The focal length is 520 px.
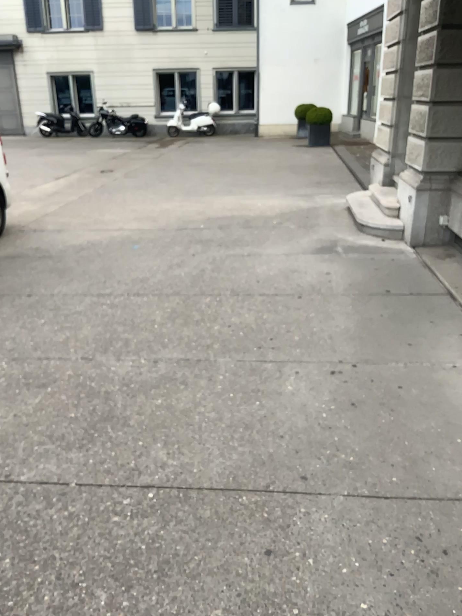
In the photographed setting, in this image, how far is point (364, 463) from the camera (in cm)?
230

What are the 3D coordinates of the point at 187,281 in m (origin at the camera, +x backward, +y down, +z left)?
(-4.66, -0.24, 0.39)

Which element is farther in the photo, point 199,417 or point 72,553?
point 199,417

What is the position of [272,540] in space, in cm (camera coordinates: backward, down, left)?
(-192, 85, -15)

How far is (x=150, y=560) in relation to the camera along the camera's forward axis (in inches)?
73.5

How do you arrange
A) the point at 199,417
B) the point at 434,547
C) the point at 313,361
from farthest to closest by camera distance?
1. the point at 313,361
2. the point at 199,417
3. the point at 434,547

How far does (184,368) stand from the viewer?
3.18 metres

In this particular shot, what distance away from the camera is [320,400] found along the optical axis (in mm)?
2793

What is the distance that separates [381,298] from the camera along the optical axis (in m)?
4.13

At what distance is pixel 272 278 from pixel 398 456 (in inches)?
98.4

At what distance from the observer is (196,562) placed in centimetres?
185

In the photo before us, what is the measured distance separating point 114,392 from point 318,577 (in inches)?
61.8

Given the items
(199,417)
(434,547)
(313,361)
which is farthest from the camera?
(313,361)

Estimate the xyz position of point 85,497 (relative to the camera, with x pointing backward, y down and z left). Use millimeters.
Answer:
(-2169, 782, 603)

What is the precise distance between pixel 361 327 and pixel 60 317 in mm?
2251

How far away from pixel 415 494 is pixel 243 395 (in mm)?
1050

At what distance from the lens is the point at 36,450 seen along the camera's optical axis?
97.7 inches

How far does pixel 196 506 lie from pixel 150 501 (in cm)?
19

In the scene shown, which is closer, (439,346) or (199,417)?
(199,417)

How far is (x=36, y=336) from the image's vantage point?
3701 mm

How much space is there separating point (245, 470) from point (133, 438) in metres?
0.59

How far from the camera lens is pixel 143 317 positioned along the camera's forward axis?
13.0 ft
